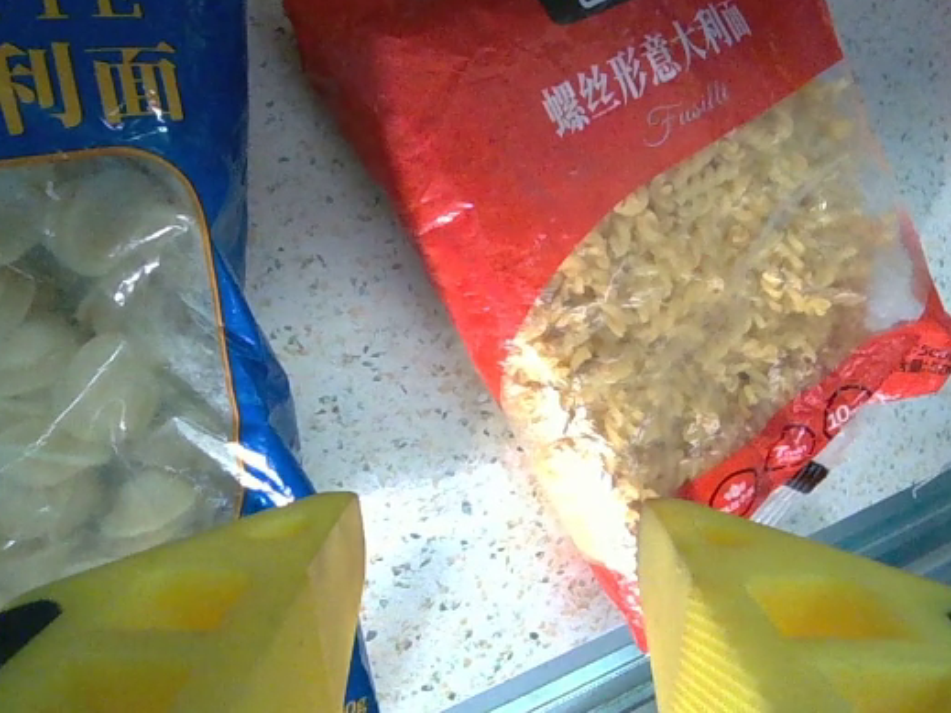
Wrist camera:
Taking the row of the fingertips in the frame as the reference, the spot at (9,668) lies below it.
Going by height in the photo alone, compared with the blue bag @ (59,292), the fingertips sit lower.
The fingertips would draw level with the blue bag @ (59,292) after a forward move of 60 mm.
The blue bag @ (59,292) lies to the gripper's left.
